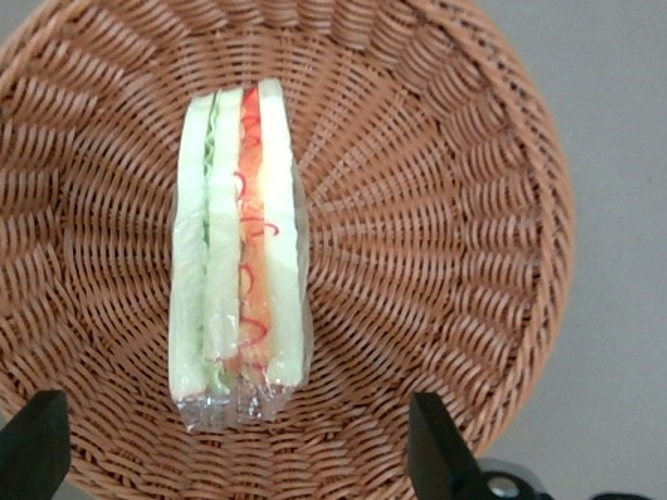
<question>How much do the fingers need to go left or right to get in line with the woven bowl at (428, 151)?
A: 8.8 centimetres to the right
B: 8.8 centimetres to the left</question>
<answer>A</answer>
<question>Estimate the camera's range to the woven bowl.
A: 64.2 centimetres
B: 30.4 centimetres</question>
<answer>B</answer>
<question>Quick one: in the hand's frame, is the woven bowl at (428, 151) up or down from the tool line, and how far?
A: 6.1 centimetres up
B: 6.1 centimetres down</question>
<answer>A</answer>
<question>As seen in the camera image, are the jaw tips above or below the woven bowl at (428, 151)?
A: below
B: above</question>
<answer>A</answer>
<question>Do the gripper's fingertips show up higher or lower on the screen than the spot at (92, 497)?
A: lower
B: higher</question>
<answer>B</answer>
